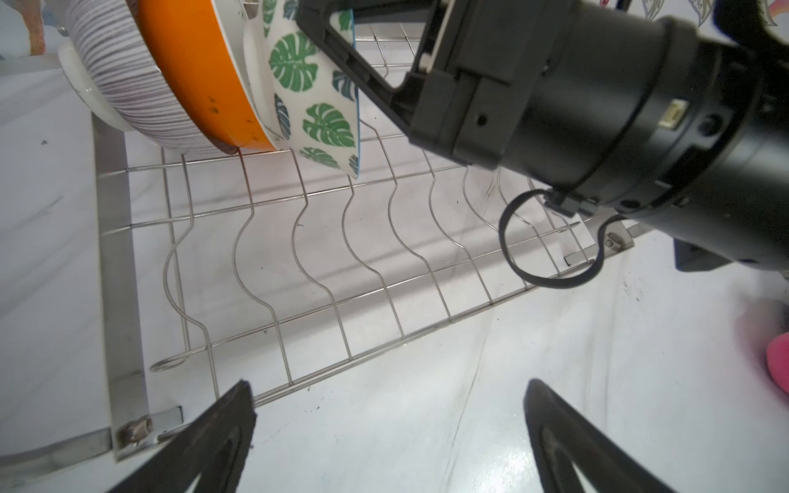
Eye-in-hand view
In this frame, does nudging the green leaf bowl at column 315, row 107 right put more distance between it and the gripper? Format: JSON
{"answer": false}
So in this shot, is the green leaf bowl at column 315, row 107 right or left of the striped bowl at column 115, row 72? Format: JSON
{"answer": "right"}
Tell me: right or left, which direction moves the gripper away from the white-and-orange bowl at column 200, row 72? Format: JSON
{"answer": "right"}
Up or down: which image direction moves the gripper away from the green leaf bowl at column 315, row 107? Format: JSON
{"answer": "down"}
